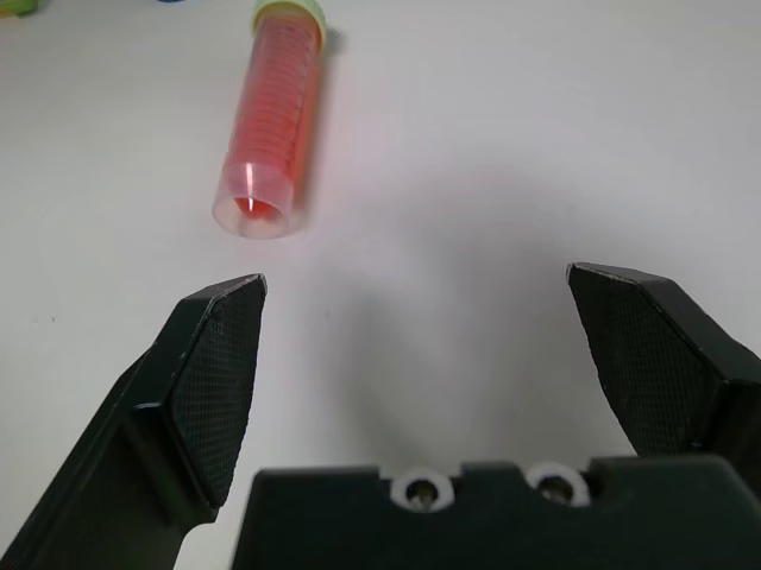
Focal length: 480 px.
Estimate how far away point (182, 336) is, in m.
0.068
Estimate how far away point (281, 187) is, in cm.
16.8
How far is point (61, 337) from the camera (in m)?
0.156
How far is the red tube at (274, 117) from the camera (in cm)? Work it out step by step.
Real span ≈ 3.1 cm
Opposite edges: (237, 113), (314, 123)
Span in pixels = √((314 − 237)² + (123 − 113)²) = 78 px
Depth = focal length × real span ÷ span in pixels = 480 × 3.1 ÷ 78 = 19.1 cm
